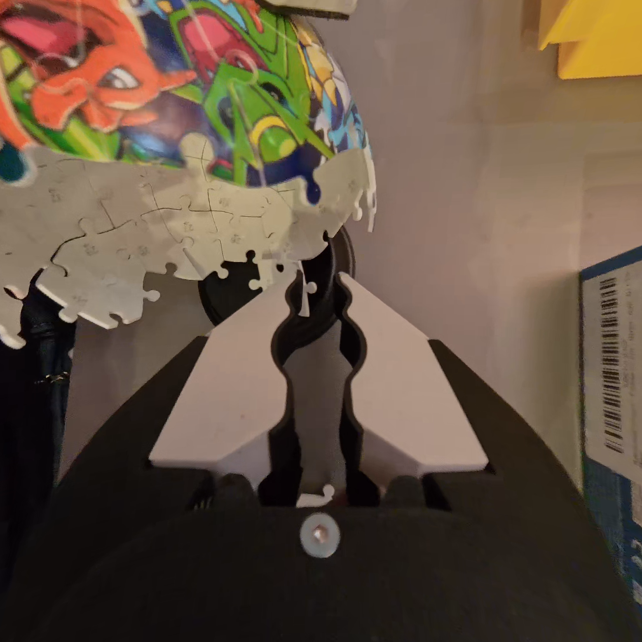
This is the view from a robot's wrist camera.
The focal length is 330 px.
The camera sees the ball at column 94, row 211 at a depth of 14 cm.
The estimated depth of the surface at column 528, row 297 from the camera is 16 cm.
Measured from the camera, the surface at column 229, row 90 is 6 cm away.
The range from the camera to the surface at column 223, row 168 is 6 cm.
